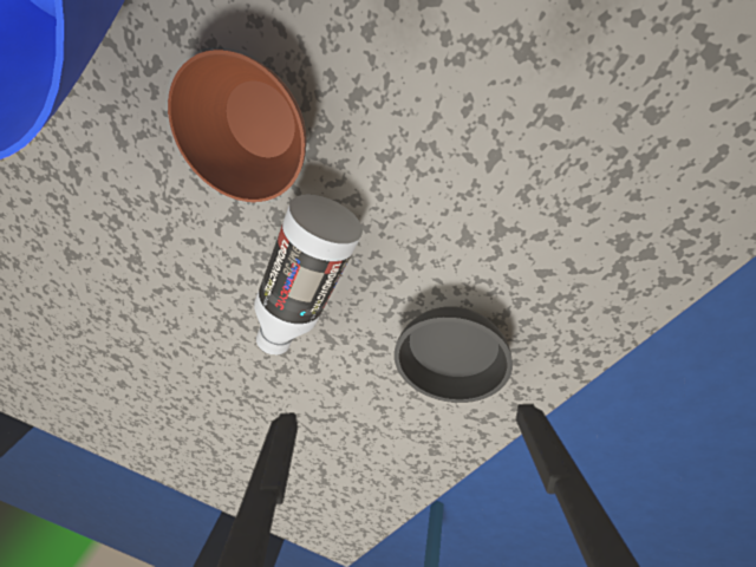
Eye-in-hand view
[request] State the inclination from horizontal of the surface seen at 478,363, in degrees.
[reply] 0
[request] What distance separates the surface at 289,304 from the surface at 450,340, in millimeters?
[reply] 136
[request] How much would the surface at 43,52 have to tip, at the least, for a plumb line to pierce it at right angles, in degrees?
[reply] 62
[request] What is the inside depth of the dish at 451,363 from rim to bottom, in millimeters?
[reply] 21
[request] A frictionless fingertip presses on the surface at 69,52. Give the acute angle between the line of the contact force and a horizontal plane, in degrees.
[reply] 22
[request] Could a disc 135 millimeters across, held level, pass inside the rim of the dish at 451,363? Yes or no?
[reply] no
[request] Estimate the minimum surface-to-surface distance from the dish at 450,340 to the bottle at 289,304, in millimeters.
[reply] 63
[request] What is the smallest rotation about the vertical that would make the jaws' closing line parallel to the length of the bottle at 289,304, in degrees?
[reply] 63
